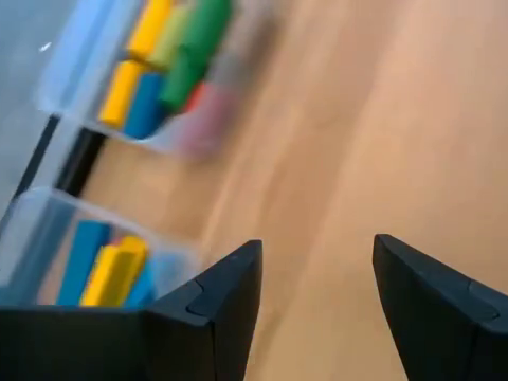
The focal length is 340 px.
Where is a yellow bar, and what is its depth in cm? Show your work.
Position in the image: (129, 70)
Edges: (109, 124), (133, 62)
Size in the image = sqrt((133 - 109)^2 + (124 - 62)^2) = 66 px
Actual size: about 6.4 cm
Depth = focal length * actual size / size in the image = 340 * 6.4 / 66 = 33.0 cm
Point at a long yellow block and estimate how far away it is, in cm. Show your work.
Position in the image: (120, 260)
Edges: (95, 266), (133, 281)
Size in the image = sqrt((133 - 95)^2 + (281 - 266)^2) = 41 px
Actual size: about 3.1 cm
Depth = focal length * actual size / size in the image = 340 * 3.1 / 41 = 25.7 cm
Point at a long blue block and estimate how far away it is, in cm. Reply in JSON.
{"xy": [94, 231], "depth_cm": 29.4}
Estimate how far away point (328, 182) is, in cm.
27.8
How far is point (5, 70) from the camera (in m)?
1.783
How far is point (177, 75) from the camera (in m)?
0.300
